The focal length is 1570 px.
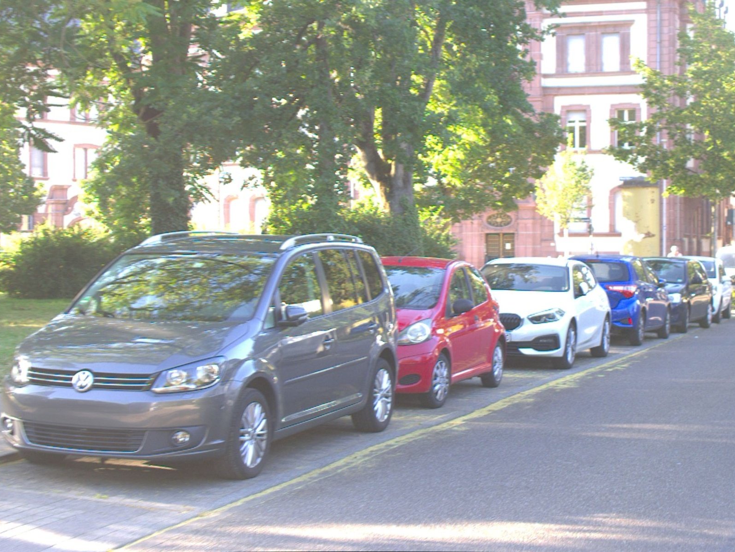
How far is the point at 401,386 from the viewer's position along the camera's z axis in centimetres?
1343

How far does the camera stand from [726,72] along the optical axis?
42584 millimetres

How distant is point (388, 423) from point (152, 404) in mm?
3459

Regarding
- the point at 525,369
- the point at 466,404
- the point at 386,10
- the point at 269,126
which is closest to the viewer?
the point at 466,404

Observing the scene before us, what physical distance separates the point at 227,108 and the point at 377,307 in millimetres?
16420

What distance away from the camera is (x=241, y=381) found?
1047 cm

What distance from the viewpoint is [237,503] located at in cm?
994

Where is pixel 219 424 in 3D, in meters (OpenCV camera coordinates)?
(-0.96, 0.96, 10.24)

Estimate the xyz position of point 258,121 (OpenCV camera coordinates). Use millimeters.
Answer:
(-1964, -2771, 28447)

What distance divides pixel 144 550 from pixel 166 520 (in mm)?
850

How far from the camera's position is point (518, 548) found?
8291mm

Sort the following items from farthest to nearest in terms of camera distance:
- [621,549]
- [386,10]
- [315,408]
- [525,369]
[386,10], [525,369], [315,408], [621,549]

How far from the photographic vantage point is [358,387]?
40.1 ft

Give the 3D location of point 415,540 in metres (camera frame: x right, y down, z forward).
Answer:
(0.26, 1.42, 8.54)

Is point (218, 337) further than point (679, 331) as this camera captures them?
No

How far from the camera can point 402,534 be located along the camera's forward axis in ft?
29.0

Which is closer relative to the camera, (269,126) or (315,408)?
(315,408)

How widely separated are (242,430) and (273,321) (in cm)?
94

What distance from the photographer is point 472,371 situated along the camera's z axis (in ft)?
53.5

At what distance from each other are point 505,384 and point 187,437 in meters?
7.95

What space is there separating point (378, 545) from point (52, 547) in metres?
1.78

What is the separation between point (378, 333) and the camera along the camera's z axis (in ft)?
42.0

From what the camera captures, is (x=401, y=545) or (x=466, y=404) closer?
(x=401, y=545)
